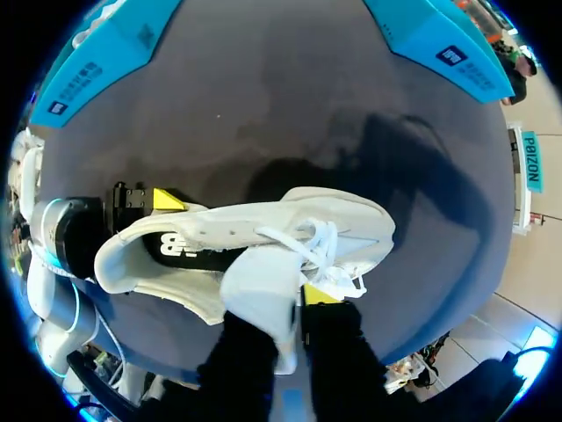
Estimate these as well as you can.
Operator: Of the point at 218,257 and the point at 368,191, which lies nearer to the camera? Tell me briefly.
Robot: the point at 218,257
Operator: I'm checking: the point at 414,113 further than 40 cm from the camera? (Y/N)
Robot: N.
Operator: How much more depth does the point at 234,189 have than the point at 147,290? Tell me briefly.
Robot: Just about 7.9 cm.
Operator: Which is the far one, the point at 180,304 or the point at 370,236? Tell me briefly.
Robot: It would be the point at 180,304.
